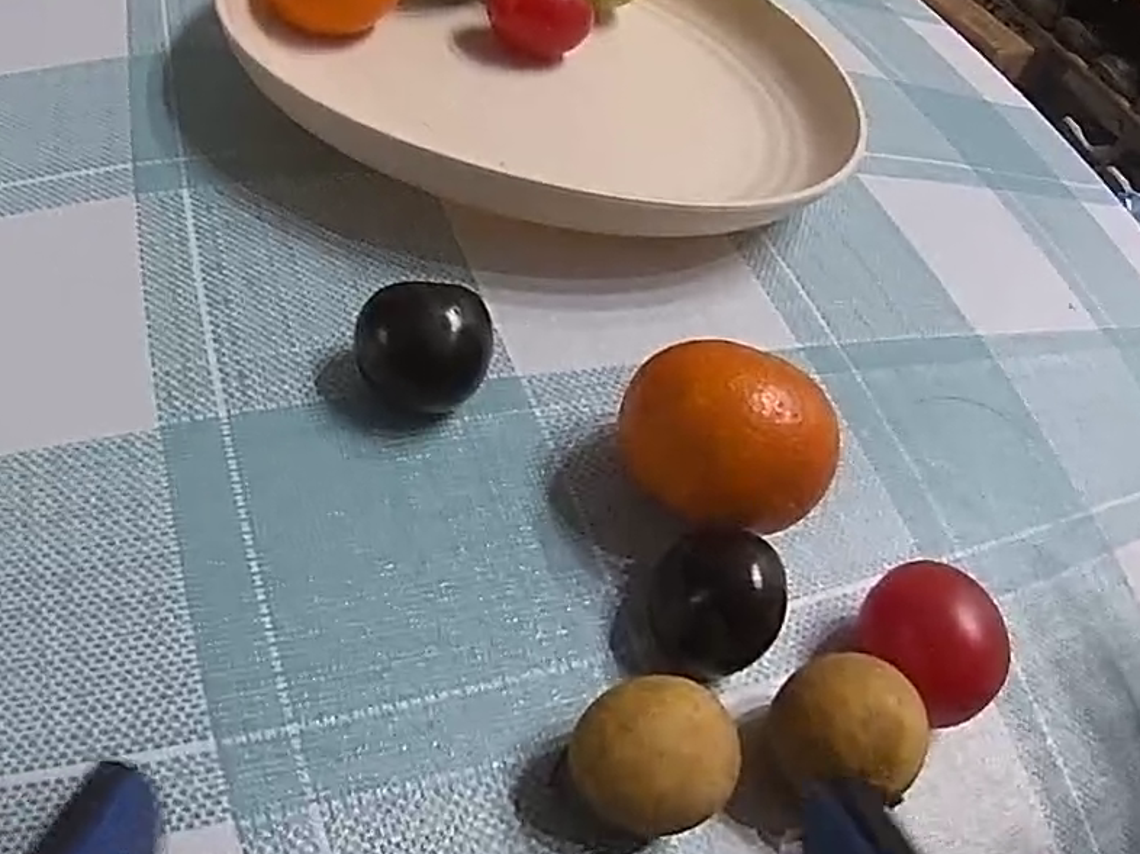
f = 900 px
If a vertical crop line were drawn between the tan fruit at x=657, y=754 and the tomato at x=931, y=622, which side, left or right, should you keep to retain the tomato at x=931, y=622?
right

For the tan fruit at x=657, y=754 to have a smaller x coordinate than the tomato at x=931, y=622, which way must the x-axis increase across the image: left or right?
right

